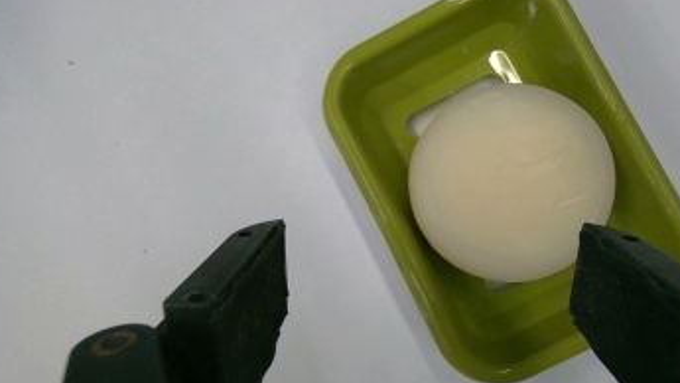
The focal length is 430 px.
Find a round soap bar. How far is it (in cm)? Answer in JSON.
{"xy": [511, 194], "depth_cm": 13.3}
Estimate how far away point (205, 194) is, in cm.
19.2
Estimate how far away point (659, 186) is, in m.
0.140
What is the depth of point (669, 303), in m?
0.066
